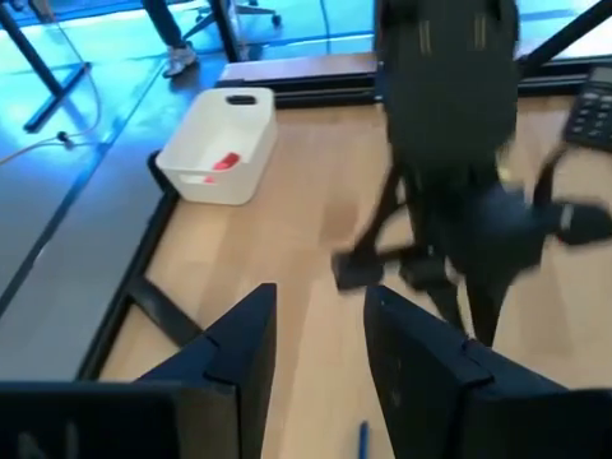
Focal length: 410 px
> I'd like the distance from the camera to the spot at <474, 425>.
5.5 centimeters.
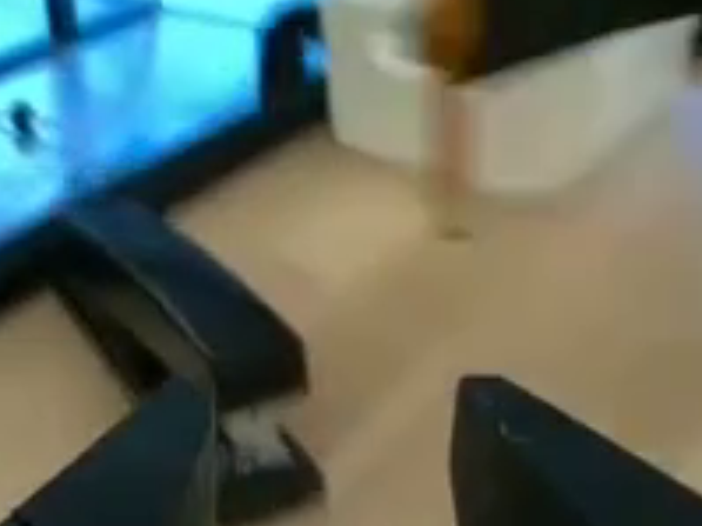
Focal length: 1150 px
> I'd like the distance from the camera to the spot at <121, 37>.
322.8 centimeters.
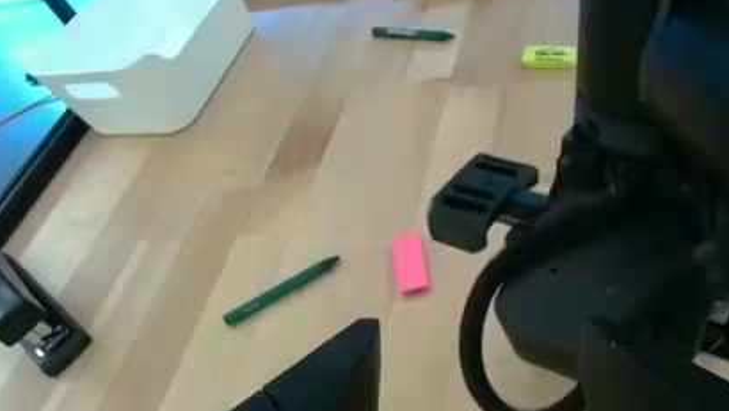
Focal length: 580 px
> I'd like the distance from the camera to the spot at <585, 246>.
18.0 centimeters.
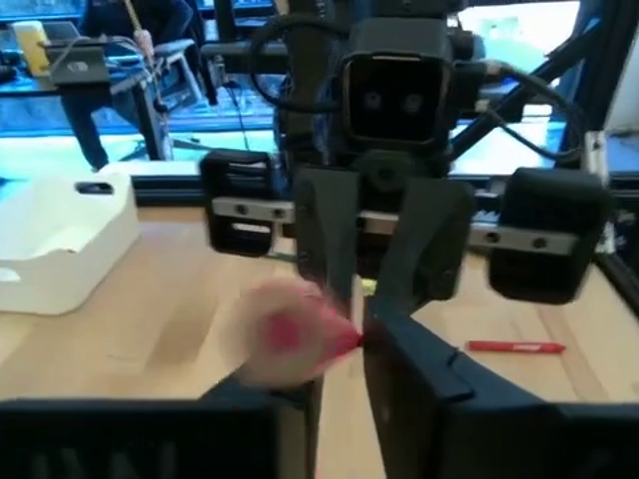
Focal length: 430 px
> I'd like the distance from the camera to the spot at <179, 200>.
65.7 centimeters.
